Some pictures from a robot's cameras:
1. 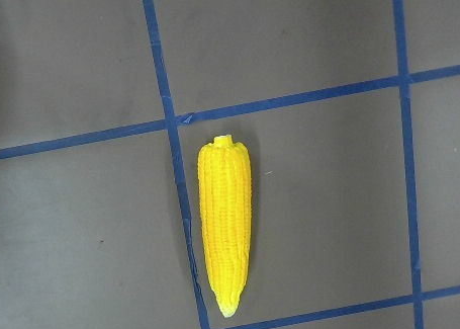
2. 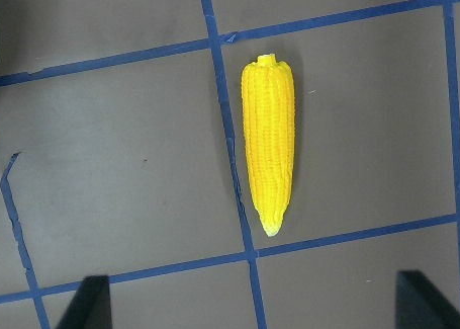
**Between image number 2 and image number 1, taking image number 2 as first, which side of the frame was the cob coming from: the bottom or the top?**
The top

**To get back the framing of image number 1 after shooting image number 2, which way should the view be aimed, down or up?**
Up

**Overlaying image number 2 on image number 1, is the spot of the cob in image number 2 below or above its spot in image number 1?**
Above

